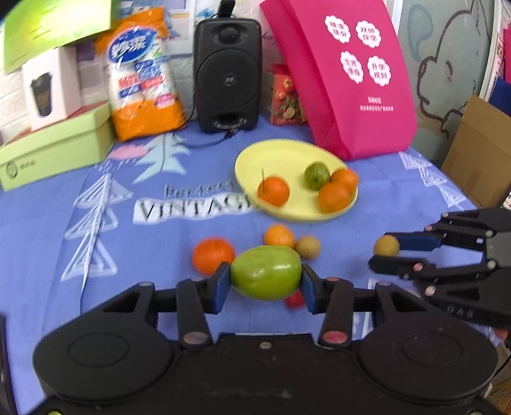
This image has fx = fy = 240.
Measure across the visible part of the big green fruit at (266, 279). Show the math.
True span ≈ 3.4 cm
Edge pixels: (266, 245), (266, 300)
Apparent span = 300 - 245 = 55 px
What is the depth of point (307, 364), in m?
0.050
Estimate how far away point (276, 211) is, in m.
0.285
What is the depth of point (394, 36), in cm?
40.4
